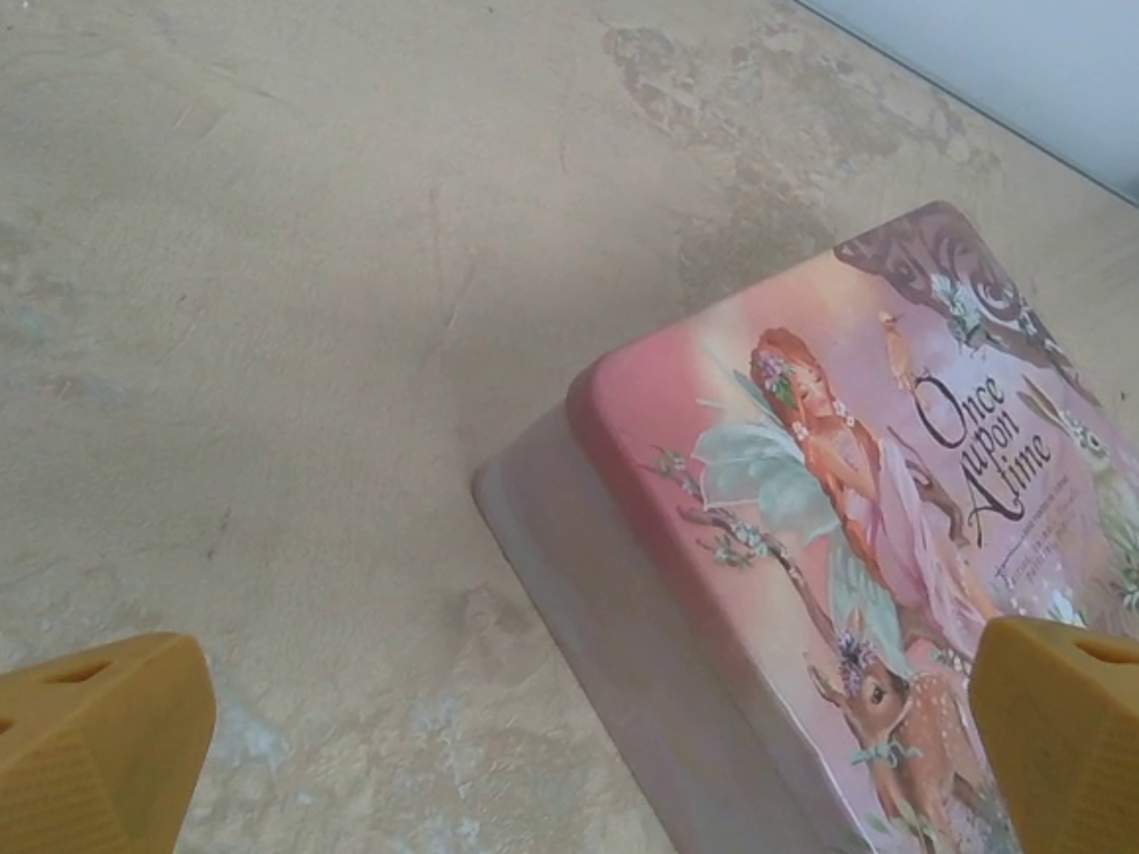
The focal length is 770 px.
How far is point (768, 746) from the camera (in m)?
0.191
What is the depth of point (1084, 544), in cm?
28.2
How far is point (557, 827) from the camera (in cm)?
22.8
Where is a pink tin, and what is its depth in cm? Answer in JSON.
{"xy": [770, 520], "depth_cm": 20.6}
